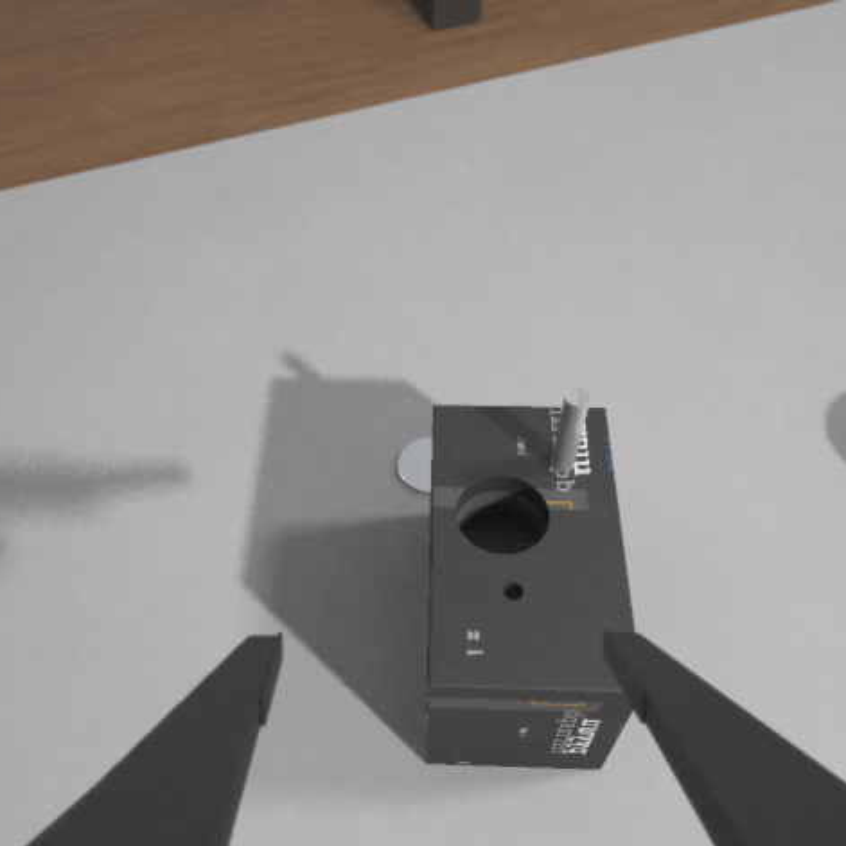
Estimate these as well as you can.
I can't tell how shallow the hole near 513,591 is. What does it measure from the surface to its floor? About 5 mm
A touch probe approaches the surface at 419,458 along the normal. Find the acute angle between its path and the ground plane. About 90 deg
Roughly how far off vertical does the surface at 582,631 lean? About 90 deg
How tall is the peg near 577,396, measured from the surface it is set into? About 28 mm
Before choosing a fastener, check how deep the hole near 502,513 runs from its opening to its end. About 22 mm
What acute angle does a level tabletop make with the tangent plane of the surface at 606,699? About 89 deg
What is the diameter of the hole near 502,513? About 25 mm
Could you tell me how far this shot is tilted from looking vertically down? About 39 deg
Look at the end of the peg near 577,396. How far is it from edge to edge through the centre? About 6 mm
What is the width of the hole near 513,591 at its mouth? About 5 mm
